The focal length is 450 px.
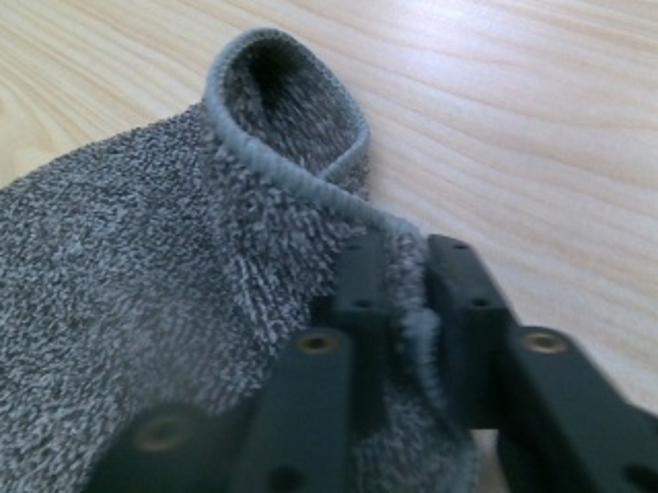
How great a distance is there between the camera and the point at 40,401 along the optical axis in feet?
0.324

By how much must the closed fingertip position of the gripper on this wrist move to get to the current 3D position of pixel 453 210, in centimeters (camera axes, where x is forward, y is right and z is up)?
(1.3, 1.8, 1.9)

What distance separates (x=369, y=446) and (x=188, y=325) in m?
0.047

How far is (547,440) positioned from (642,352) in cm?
6.4

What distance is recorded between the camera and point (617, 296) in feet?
0.339

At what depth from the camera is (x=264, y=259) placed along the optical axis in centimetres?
10.1

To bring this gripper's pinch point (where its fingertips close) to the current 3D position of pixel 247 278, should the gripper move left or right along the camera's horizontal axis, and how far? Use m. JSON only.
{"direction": "left", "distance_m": 0.035}

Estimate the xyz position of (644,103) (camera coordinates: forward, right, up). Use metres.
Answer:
(0.130, 0.098, 0.044)

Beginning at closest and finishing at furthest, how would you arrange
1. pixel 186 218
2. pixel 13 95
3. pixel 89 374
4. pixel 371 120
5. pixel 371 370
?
1. pixel 371 370
2. pixel 89 374
3. pixel 186 218
4. pixel 371 120
5. pixel 13 95

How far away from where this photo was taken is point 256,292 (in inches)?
3.86

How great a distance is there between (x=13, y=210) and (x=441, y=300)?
0.421ft

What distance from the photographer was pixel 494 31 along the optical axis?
0.159 meters

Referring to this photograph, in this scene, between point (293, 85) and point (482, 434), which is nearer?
point (482, 434)

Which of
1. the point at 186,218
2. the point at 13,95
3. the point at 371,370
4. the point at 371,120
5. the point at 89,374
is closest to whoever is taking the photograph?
the point at 371,370

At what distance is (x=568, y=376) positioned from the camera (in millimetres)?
59

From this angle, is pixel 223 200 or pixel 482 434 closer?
pixel 482 434

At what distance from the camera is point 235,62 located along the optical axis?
141 millimetres

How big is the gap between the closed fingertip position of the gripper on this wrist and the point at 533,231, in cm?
4.0

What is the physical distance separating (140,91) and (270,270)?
0.394 ft

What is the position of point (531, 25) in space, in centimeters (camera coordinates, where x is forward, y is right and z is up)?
(15.7, 7.4, 8.1)

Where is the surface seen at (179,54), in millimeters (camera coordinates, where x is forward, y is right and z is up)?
(188, -61, 79)

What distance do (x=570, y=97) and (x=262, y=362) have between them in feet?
0.407

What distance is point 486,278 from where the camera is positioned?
0.081 m

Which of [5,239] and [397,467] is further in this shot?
[5,239]

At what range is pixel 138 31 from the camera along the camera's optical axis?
7.95 inches

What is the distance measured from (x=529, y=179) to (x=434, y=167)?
2.8 cm

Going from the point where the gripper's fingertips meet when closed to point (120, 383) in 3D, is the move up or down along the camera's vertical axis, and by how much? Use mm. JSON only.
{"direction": "down", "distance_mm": 20}
